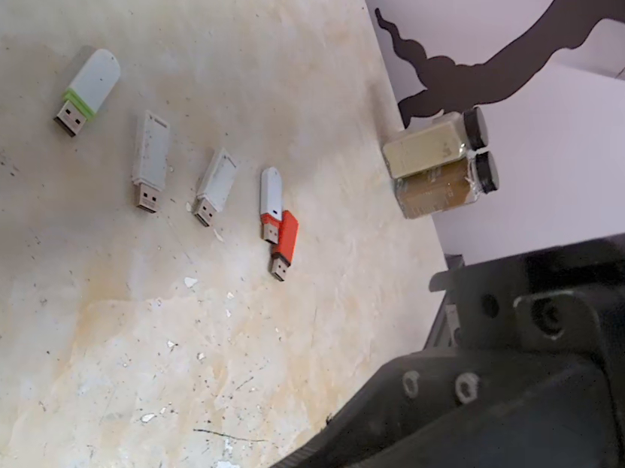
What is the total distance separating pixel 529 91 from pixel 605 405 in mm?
657

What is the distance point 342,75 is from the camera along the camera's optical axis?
1.804 ft

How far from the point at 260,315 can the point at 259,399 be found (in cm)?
5.3

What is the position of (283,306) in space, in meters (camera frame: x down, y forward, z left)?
(0.052, 0.371, 0.023)

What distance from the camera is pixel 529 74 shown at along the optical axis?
684mm

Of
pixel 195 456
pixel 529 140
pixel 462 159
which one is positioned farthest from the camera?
pixel 529 140

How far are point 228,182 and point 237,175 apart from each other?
0.86 inches

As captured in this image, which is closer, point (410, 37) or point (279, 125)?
point (279, 125)

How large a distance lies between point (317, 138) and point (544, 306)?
0.374 meters

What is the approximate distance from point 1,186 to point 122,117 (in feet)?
0.277

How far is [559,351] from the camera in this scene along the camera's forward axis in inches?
4.32

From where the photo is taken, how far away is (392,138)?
60.9cm

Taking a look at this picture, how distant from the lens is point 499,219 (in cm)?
76.4

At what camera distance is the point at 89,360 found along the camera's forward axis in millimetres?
225

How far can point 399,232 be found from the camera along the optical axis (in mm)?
606

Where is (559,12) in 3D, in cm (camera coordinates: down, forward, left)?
(-24.1, 64.7, -28.6)

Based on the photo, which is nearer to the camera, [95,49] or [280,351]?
[95,49]

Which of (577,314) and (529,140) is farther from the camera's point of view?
(529,140)

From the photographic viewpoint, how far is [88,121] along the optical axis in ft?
0.838

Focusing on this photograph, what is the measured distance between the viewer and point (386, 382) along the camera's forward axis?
13.7 cm

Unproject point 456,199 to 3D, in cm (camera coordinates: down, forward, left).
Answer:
(-3.4, 59.9, -16.1)

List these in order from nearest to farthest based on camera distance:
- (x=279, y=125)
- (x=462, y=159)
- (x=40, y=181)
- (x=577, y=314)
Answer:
(x=577, y=314) < (x=40, y=181) < (x=279, y=125) < (x=462, y=159)

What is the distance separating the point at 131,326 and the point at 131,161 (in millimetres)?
85
